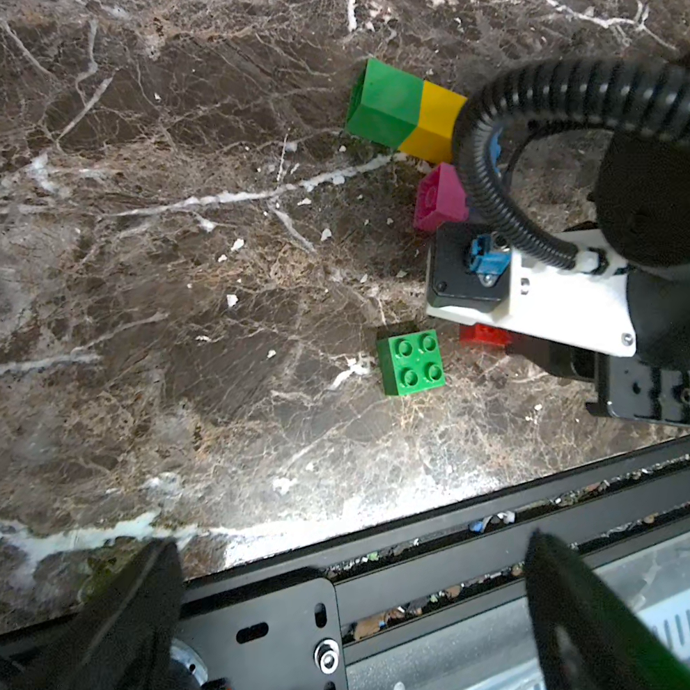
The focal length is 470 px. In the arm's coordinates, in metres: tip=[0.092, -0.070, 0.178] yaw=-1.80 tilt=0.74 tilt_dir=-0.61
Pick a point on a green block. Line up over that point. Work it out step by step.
Green block: pixel (411, 354)
Spot straight below the gripper: (242, 457)
Gap right in the picture ≈ 0.092 m
Gap up in the picture ≈ 0.052 m
Picture right, in the arm's axes = (cos(yaw), sin(yaw)) = (cos(-1.80), sin(-1.80)) = (-0.227, -0.974)
Picture up, in the arm's axes = (-sin(yaw), cos(yaw)) = (0.974, -0.227)
Move = gap right * picture right + gap up * picture up = 0.092 * (-0.227, -0.974) + 0.052 * (0.974, -0.227) = (0.030, -0.101) m
Goal = tip + move = (0.092, -0.070) + (0.030, -0.101) = (0.122, -0.171) m
Length of the move = sqrt(0.030^2 + (-0.101)^2) = 0.105 m
Lined up before the move (within 0.02 m)? 0.105 >= 0.02, so no
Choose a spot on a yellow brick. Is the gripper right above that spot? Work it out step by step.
Yellow brick: pixel (425, 145)
Spot straight below the gripper: (242, 457)
Gap right in the picture ≈ 0.109 m
Gap up in the picture ≈ 0.181 m
Picture right, in the arm's axes = (cos(yaw), sin(yaw)) = (cos(-1.80), sin(-1.80)) = (-0.227, -0.974)
Picture up, in the arm's axes = (-sin(yaw), cos(yaw)) = (0.974, -0.227)
Move = gap right * picture right + gap up * picture up = 0.109 * (-0.227, -0.974) + 0.181 * (0.974, -0.227) = (0.152, -0.147) m
Goal = tip + move = (0.092, -0.070) + (0.152, -0.147) = (0.244, -0.217) m
Length of the move = sqrt(0.152^2 + (-0.147)^2) = 0.211 m
Lined up (within 0.02 m)? 0.211 >= 0.02, so no
